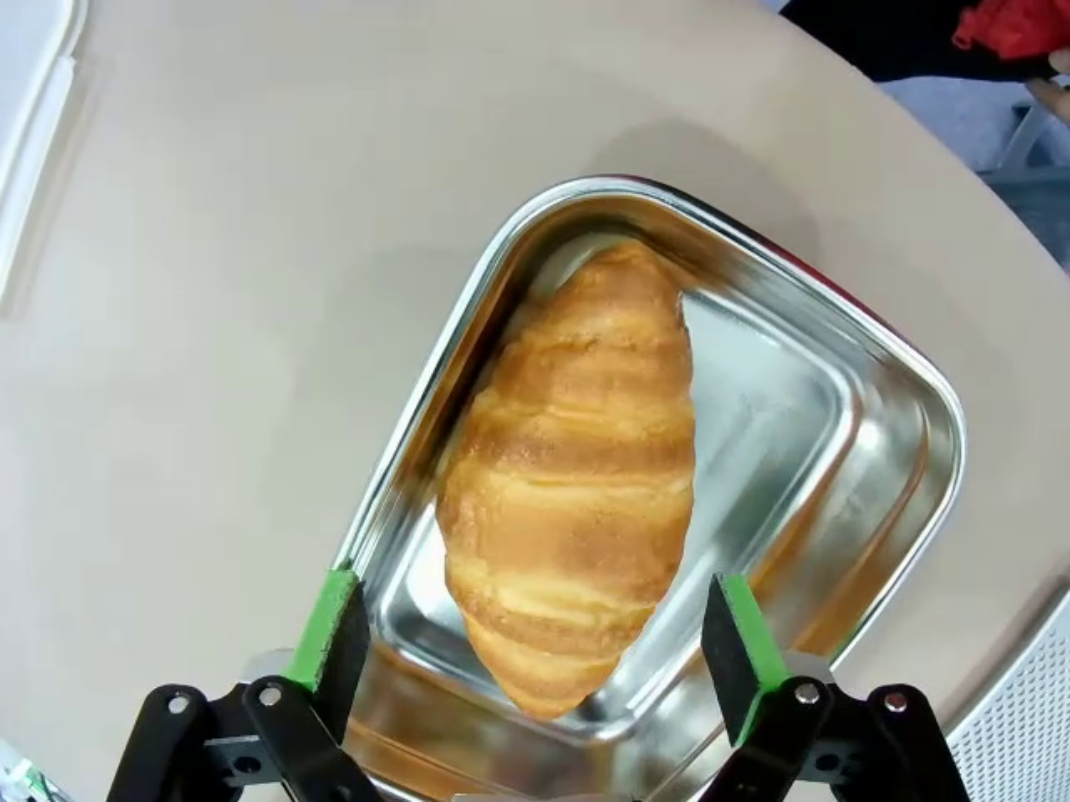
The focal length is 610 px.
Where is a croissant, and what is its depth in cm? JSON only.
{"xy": [574, 468], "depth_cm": 14.0}
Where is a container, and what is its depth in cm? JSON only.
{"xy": [868, 451], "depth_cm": 16.0}
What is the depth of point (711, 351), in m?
0.170
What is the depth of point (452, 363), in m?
0.129
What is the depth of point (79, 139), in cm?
16.7
